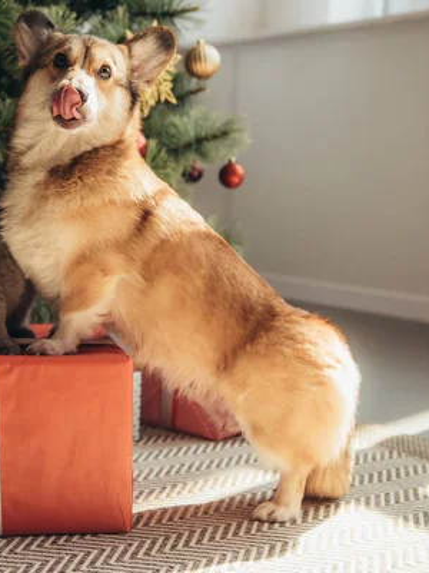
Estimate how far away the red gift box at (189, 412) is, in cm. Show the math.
Endpoints: (141, 372), (236, 436)
Actual size ≈ 26.5 cm
Size in the image = √((236 - 141)² + (436 - 372)²) = 115 px
Focal length ≈ 800 px
Depth = focal length · actual size / size in the image = 800 · 26.5 / 115 = 184.3 cm
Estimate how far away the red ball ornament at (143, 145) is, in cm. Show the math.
Endpoints: (142, 133), (142, 157)
Actual size ≈ 5.2 cm
Size in the image = 157 - 133 = 24 px
Depth = focal length · actual size / size in the image = 800 · 5.2 / 24 = 173.3 cm
